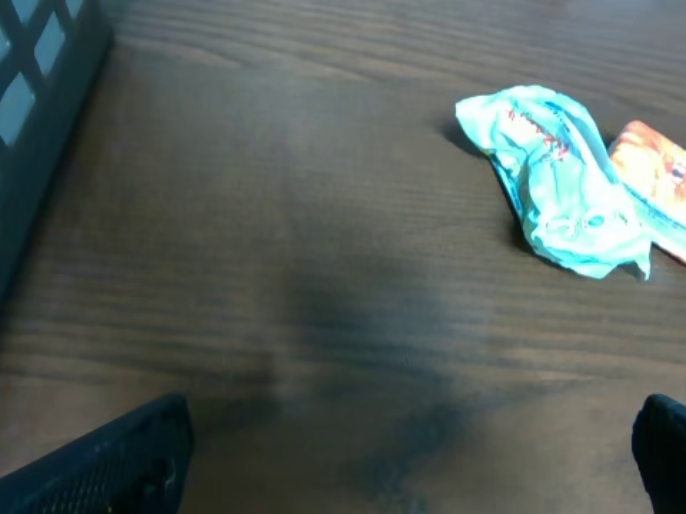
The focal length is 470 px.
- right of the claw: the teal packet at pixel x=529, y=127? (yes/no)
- Yes
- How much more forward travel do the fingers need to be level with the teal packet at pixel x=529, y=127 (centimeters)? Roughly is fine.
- 16cm
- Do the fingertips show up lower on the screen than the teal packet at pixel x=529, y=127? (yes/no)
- Yes
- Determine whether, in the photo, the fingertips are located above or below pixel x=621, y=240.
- Below
